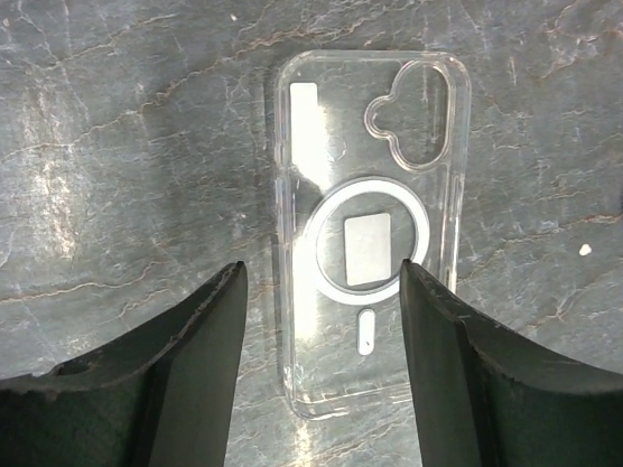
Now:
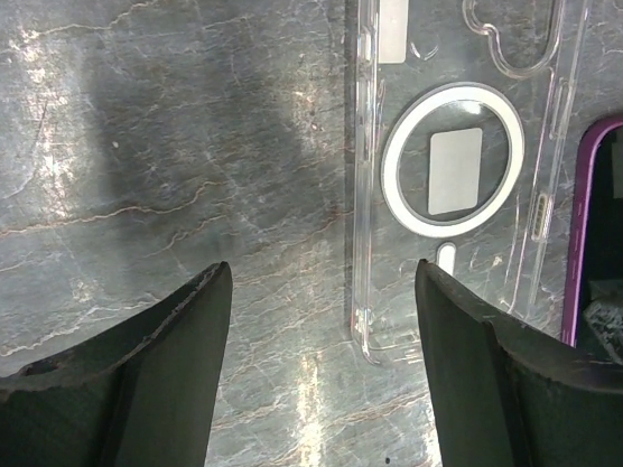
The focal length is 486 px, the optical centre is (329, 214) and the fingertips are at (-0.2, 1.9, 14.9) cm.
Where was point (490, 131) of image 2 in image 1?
[397, 215]
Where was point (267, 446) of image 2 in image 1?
out of view
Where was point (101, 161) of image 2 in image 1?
[64, 247]
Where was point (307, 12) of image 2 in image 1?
[234, 127]
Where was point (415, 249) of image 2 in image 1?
[338, 314]
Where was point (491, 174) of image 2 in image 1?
[401, 250]
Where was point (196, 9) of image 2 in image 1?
[143, 128]
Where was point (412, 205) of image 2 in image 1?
[333, 278]
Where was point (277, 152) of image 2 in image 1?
[212, 236]
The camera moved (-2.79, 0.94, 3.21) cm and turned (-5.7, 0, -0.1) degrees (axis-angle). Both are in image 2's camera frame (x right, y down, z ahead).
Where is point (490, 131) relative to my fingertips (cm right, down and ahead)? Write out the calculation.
In image 1: (397, 215)
Lens distortion: small
Corrected for the turn = (397, 215) rotated by (5.7, 0, 0.1) degrees = (397, 167)
Shift in x = 397 − 490 = -93 px
Pixels from centre = 397 − 329 = 68 px
Depth = (focal length × move right − pixels from centre × move ahead) ÷ shift = (486 × (-2.79) − 68 × 3.21) ÷ (-93) = (-1355.94 − 218.28) ÷ (-93) = -1574.22 ÷ (-93) = 16.9 cm
Right of the camera = (x − centre x) × depth ÷ focal length = (490 − 329) × 16.9 ÷ 486 = 5.6 cm
Down from the camera = (y − centre y) × depth ÷ focal length = (131 − 214) × 16.9 ÷ 486 = -2.9 cm
Offset = (right, down, depth) − fingertips = (5.6, -2.9, 16.9) − (-0.2, 1.9, 14.9) = (5.8, -4.8, 2.0) cm
Between the fingers? no
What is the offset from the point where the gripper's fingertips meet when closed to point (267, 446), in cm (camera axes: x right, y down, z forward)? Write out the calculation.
In image 1: out of view, so can't triangulate
Depth by eye ≈ 19.2 cm
Right of the camera = (x − centre x) × depth ÷ focal length = (267 − 329) × 19.2 ÷ 486 = -2.4 cm
Down from the camera = (y − centre y) × depth ÷ focal length = (446 − 214) × 19.2 ÷ 486 = 9.2 cm
Offset = (right, down, depth) − fingertips = (-2.4, 9.2, 19.2) − (-0.2, 1.9, 14.9) = (-2.2, 7.3, 4.3) cm
Between the fingers? no
